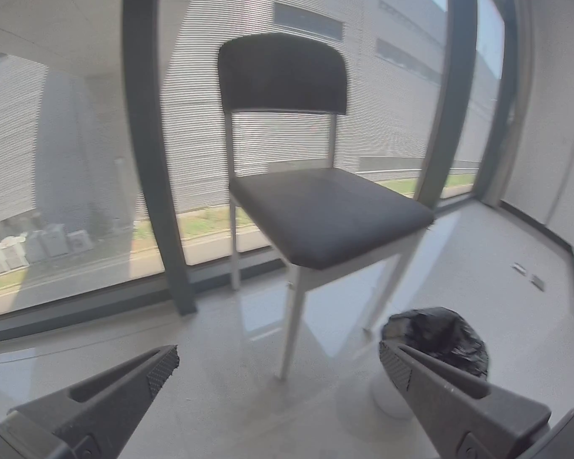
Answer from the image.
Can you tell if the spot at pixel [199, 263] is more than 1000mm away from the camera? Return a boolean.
false

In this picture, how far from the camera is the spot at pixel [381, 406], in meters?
0.449m

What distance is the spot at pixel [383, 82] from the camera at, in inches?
32.4in

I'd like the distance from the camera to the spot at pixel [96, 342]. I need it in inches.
19.1in

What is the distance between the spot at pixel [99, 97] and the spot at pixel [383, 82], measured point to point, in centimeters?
104.1cm

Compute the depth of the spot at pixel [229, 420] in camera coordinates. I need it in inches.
15.8in

